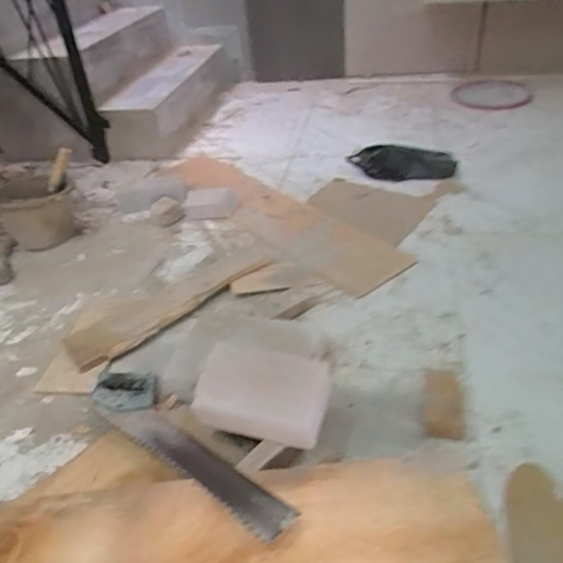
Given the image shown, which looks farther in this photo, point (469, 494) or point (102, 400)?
point (102, 400)

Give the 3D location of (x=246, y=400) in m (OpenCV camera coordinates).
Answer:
(-0.053, 0.181, 0.785)

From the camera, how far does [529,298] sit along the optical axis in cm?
112.6

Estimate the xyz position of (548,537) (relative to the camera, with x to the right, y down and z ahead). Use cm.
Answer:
(36.0, 34.4, 69.9)

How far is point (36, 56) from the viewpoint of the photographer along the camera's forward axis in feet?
5.513

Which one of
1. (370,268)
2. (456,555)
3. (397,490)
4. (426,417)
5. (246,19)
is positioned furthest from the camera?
(246,19)

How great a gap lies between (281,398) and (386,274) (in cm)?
56.6

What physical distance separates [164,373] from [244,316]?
0.195 metres

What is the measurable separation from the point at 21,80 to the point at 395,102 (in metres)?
1.499

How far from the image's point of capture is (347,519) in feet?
2.354

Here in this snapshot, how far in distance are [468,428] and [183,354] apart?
535mm

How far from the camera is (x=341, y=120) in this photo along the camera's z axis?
1.980 metres

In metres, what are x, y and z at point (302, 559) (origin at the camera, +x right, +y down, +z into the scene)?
(0.028, 0.364, 0.680)

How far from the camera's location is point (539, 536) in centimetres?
70.0

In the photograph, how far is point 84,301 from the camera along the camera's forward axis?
1.258 m

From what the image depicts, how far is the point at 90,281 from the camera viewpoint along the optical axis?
53.78 inches

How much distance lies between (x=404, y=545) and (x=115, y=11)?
2.362m

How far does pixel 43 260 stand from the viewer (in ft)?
4.673

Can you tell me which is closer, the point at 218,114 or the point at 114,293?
the point at 114,293

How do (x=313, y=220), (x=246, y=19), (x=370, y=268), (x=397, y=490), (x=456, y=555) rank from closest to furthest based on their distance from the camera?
(x=456, y=555) < (x=397, y=490) < (x=370, y=268) < (x=313, y=220) < (x=246, y=19)

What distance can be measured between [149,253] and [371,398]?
0.789 metres

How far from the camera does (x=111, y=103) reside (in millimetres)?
1863

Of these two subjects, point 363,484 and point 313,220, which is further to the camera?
point 313,220
